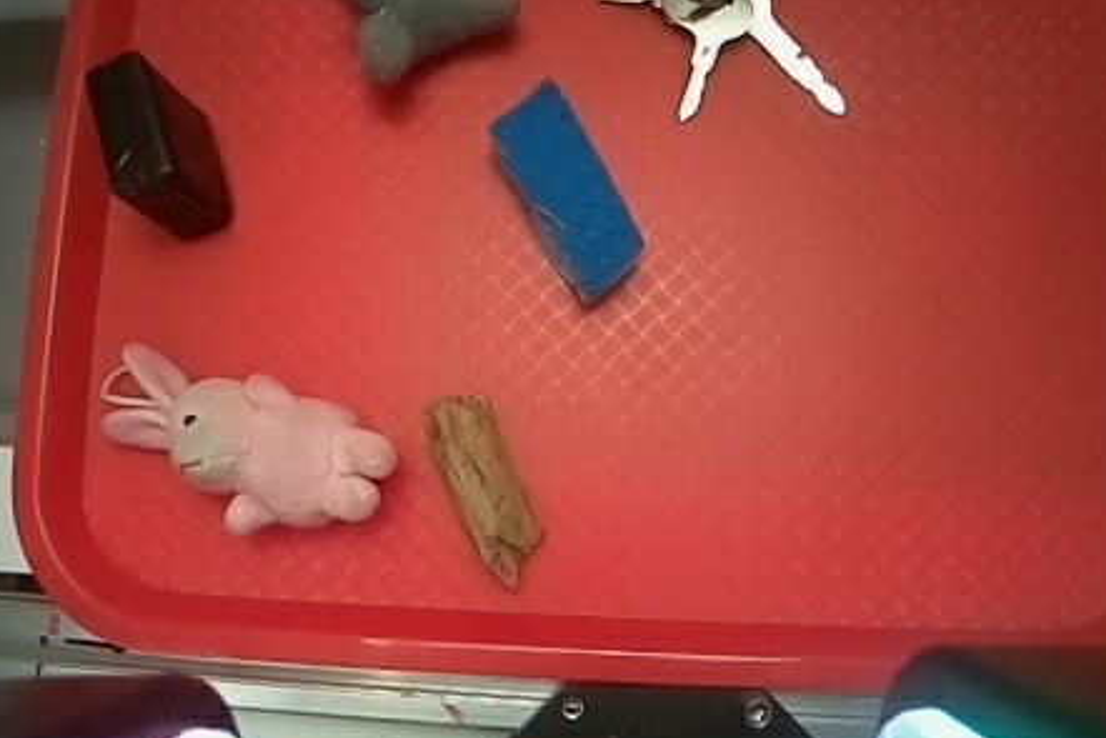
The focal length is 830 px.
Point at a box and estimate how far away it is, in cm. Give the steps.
Location: (158, 146)
Endpoints: (128, 52), (186, 239)
Span in the image = √((186 − 128)² + (239 − 52)²) = 196 px
Physical span ≈ 6.3 cm
Depth = focal length × physical span ÷ span in the image = 830 × 6.3 ÷ 196 = 26.7 cm
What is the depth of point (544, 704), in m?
0.265
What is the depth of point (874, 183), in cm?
29.0
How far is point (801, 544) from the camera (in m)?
0.281
